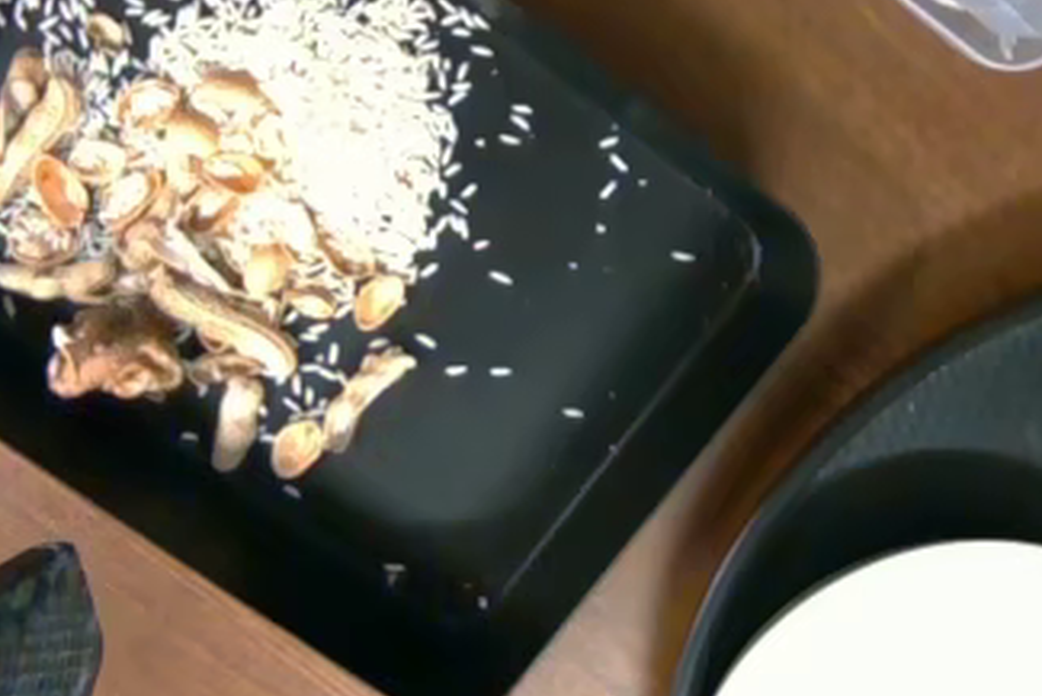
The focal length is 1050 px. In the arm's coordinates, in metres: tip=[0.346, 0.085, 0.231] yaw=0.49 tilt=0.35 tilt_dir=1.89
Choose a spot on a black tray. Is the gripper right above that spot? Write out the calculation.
Black tray: at (424, 559)
Where the gripper would land: (560, 250)
Offset right in the image ≈ -0.045 m
Offset up in the image ≈ -0.104 m
Image right, in the arm's axes = (cos(yaw), sin(yaw)) = (cos(0.49), sin(0.49)) = (0.882, 0.471)
Image up, in the arm's axes = (-sin(yaw), cos(yaw)) = (-0.471, 0.882)
Move = offset right * image right + offset up * image up = -0.045 * (0.882, 0.471) + (-0.104) * (-0.471, 0.882) = (0.009, -0.113) m
Goal = tip + move = (0.346, 0.085) + (0.009, -0.113) = (0.355, -0.028) m
Length of the move = sqrt(0.009^2 + (-0.113)^2) = 0.113 m
Lined up (within 0.02 m)? 0.113 >= 0.02, so no
